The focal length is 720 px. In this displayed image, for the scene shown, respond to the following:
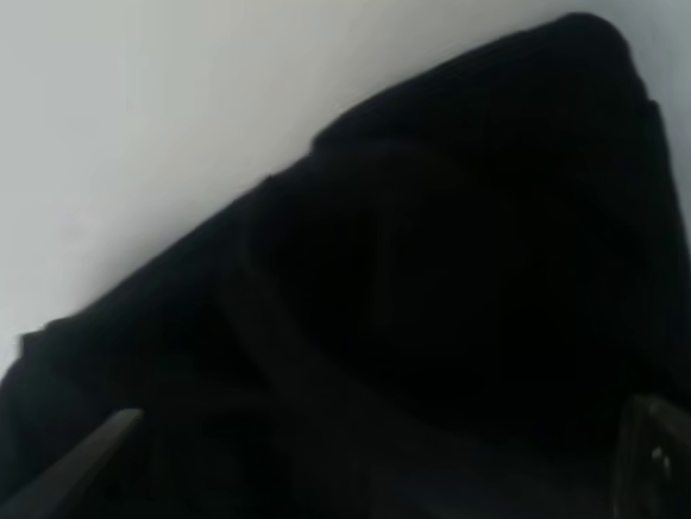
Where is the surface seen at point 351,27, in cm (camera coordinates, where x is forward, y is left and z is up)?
(25.0, -0.2, 8.0)

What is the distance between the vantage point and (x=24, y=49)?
0.223m

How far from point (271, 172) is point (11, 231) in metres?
0.082

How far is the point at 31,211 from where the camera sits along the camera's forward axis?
22.5 cm

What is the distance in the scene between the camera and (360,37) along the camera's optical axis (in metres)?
0.251

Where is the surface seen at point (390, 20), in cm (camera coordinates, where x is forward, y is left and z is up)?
(25.3, -1.6, 8.4)

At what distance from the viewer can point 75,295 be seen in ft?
0.747

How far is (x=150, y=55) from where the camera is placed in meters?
0.233

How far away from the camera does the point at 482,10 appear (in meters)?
0.260

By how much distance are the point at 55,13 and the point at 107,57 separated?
0.064 feet

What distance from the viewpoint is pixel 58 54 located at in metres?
0.226

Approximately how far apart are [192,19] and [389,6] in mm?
68

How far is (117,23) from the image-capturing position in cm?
23.0

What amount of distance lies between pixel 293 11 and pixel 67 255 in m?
0.109
